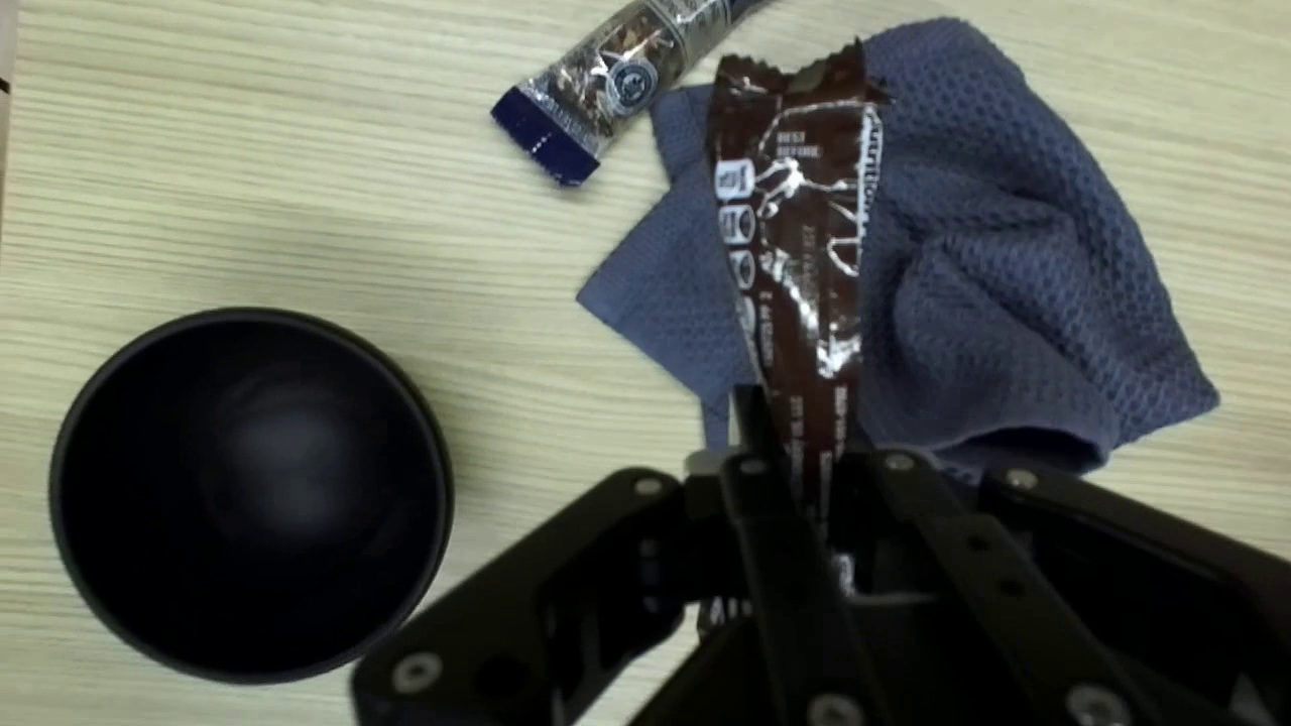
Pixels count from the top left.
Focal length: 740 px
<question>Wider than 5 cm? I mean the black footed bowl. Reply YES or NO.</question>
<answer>YES</answer>
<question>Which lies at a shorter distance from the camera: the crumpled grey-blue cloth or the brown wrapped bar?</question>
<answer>the brown wrapped bar</answer>
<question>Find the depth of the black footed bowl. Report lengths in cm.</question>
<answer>27.7 cm</answer>
